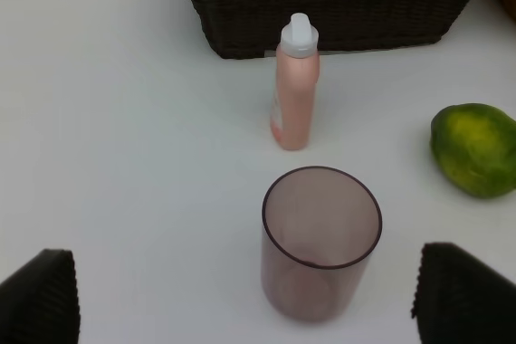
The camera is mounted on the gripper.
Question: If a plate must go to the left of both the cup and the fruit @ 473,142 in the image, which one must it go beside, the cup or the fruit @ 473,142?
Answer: the cup

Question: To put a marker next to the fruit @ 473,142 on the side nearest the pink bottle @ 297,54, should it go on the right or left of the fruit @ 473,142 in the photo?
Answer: left

